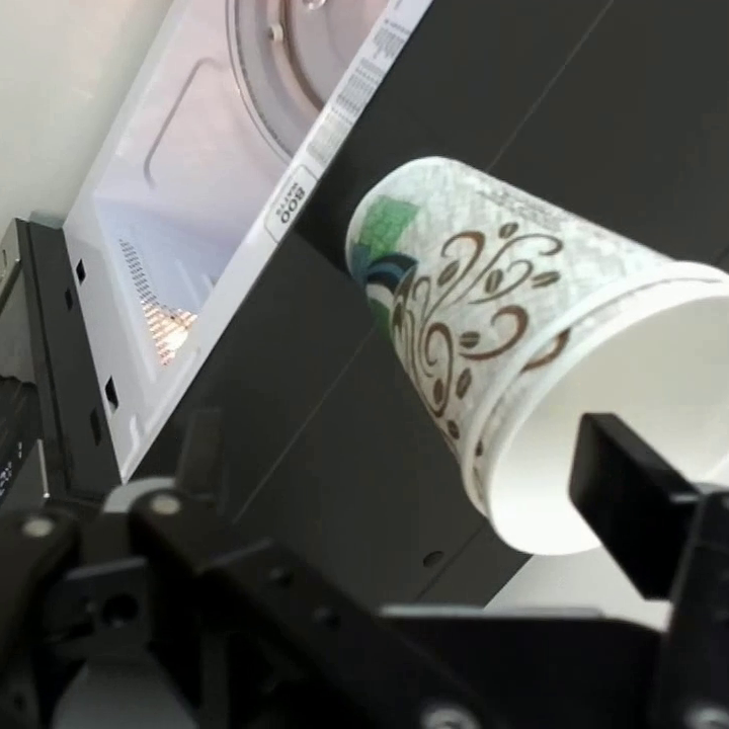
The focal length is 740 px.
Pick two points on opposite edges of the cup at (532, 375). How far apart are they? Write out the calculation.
Actual span ≈ 8.3 cm
Edges: (478, 508), (595, 225)
Span in the image = √((595 − 478)² + (508 − 225)²) = 306 px
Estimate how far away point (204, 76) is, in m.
0.483
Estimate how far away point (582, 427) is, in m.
0.160
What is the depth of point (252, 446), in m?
0.329
